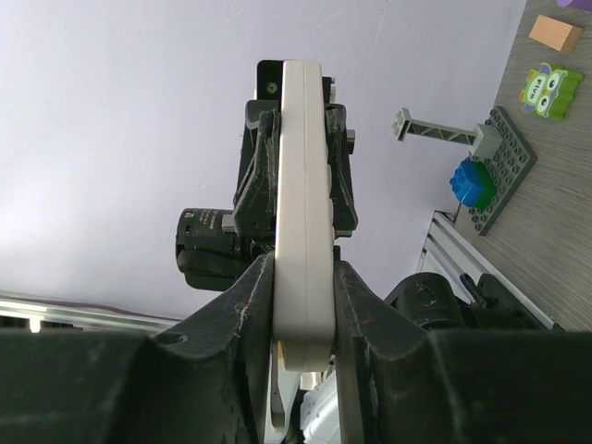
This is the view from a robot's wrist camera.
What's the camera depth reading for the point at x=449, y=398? 3.0 centimeters.
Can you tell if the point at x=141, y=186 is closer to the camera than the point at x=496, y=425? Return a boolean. False
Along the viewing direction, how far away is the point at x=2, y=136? That's 63.7 centimeters.
